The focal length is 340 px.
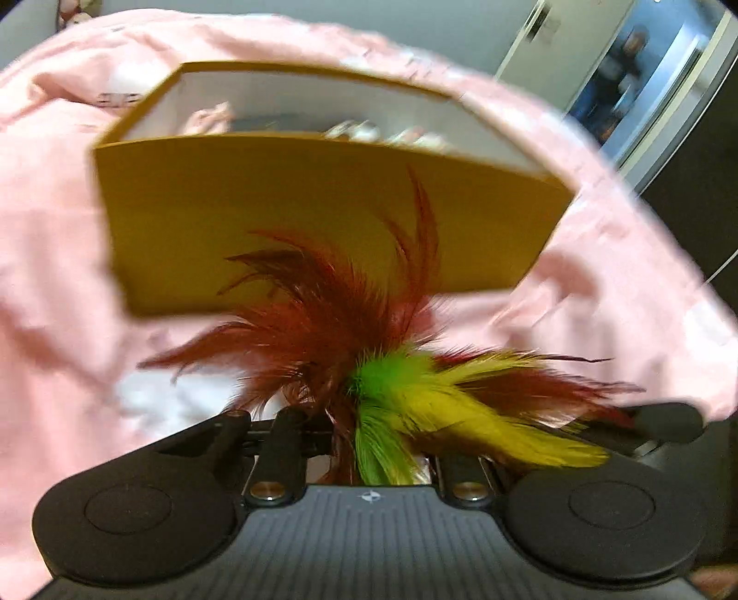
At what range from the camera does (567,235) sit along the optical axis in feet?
1.171

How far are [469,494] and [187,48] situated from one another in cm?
46.7

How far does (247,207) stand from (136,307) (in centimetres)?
9.5

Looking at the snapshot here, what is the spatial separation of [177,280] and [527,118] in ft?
3.234

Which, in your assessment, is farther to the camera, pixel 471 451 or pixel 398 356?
pixel 398 356

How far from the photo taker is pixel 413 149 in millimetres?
151

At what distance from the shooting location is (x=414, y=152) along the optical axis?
152 millimetres

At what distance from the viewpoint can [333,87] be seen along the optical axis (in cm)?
29.0

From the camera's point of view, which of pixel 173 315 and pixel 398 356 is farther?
pixel 173 315

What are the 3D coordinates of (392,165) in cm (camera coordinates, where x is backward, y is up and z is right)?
(-15.5, 6.8, 1.0)

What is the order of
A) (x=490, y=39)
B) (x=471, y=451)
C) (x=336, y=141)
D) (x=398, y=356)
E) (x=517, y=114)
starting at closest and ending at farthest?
(x=471, y=451) → (x=398, y=356) → (x=336, y=141) → (x=517, y=114) → (x=490, y=39)

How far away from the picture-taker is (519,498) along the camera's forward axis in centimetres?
5.3

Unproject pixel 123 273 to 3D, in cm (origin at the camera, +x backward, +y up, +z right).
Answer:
(-15.2, 1.9, -13.4)

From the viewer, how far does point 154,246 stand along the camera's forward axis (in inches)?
5.80

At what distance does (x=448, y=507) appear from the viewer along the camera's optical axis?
0.180 feet

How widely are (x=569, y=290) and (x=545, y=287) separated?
0.028 m

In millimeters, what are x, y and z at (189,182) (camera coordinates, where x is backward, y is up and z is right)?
(-131, 56, -80)

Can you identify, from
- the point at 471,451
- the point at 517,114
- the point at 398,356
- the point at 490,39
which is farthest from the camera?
the point at 490,39

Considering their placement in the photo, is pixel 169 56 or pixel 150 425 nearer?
pixel 150 425

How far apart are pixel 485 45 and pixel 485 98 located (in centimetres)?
126.6

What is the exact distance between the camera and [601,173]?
0.717 m

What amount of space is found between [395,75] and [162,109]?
391 millimetres

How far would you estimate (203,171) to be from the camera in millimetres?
129
